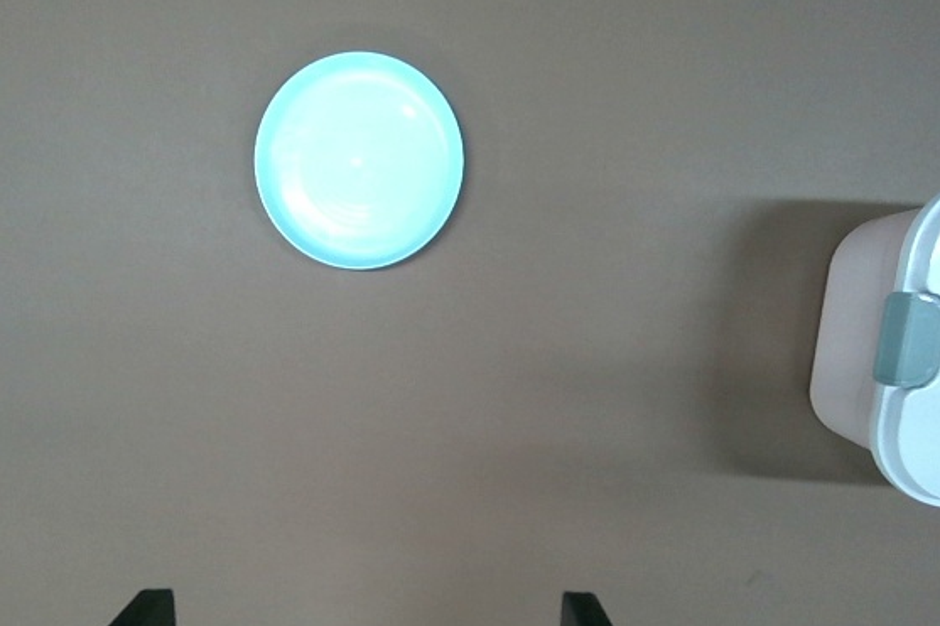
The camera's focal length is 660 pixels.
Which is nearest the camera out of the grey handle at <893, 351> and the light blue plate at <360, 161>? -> The grey handle sits closer.
